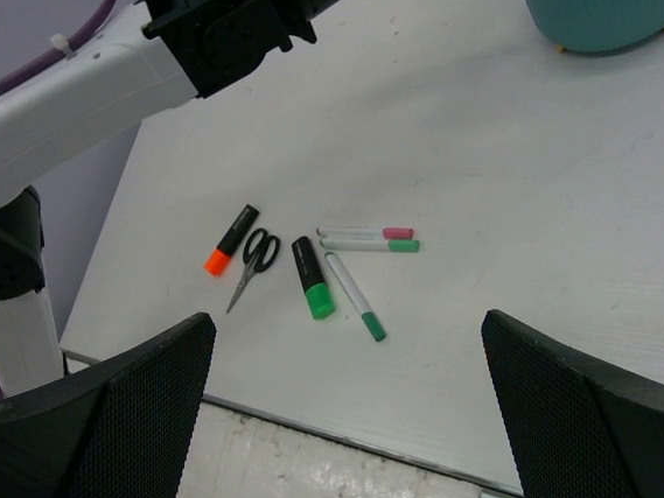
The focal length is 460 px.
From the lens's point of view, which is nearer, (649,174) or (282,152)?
(649,174)

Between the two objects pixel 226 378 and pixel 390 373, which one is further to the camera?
pixel 226 378

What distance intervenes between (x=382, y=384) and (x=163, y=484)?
1.117 ft

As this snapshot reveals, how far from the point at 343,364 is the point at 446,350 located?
110mm

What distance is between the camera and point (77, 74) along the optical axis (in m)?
0.299

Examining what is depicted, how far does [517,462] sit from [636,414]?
0.059 meters

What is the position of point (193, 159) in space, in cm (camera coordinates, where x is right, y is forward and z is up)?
(-22.8, 76.7, 14.8)

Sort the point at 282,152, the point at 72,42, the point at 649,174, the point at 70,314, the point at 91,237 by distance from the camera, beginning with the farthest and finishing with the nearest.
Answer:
the point at 91,237
the point at 70,314
the point at 282,152
the point at 649,174
the point at 72,42

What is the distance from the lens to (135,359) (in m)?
0.100

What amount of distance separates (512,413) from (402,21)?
58.7 cm

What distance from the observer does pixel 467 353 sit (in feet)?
1.294

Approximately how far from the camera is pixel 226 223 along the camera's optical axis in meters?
0.655

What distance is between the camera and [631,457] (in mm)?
67

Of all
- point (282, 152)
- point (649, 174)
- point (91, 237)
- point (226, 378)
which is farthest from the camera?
point (91, 237)

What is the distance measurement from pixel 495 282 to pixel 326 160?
0.276 m

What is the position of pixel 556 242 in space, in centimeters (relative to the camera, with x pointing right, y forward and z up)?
(19.3, 38.5, 0.6)

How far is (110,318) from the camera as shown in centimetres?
74.2

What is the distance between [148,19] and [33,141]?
0.116 meters

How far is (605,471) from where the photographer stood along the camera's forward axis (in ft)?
0.243

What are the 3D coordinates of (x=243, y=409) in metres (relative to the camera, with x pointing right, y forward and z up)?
(-0.100, 0.519, -0.182)

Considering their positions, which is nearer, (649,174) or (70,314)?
(649,174)

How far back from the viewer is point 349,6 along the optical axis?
67.3 cm

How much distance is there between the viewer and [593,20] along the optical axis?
1.230 ft
